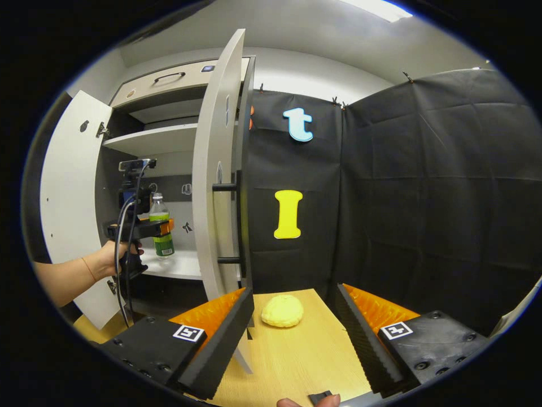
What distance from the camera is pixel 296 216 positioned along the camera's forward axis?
3.604 ft

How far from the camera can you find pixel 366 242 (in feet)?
3.019

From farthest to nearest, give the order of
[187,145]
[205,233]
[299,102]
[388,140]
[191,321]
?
[299,102] → [388,140] → [187,145] → [205,233] → [191,321]

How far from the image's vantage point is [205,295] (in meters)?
0.641

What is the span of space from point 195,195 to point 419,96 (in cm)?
105.7

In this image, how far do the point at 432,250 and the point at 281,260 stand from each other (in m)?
0.863

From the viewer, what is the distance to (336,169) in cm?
113.6

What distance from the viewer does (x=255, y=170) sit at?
40.41 inches

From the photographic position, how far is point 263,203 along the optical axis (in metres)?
1.047

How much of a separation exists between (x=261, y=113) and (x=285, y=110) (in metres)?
0.168

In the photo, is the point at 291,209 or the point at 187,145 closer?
the point at 187,145

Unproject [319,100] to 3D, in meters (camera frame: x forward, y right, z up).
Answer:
(1.112, 0.338, 0.879)

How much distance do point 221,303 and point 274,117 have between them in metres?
1.170

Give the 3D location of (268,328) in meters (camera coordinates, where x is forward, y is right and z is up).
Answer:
(0.577, -0.029, -0.576)

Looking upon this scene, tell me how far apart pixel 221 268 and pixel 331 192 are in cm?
103.9

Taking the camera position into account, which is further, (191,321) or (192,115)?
(192,115)

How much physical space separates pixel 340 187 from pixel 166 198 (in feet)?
3.362

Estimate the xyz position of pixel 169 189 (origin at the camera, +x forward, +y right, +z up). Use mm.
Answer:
(694, -444, 72)

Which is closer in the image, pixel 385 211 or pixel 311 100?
pixel 385 211

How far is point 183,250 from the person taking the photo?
675 millimetres

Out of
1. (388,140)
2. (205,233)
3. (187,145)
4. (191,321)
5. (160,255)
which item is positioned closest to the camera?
(191,321)

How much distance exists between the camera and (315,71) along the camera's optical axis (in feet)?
3.703

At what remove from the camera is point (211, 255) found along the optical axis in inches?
7.17
